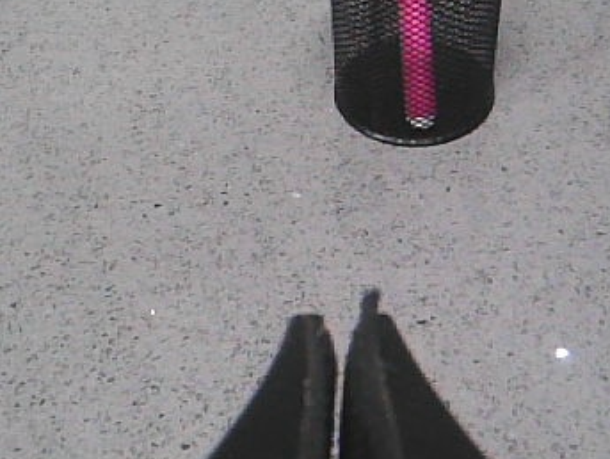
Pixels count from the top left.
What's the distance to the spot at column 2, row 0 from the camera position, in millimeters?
509mm.
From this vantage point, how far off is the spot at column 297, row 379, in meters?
0.094m.
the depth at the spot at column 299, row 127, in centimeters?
42.8cm.
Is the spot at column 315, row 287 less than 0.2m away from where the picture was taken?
No.
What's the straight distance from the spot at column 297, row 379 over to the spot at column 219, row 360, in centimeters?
25.8cm.
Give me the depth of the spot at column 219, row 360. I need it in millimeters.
348mm.
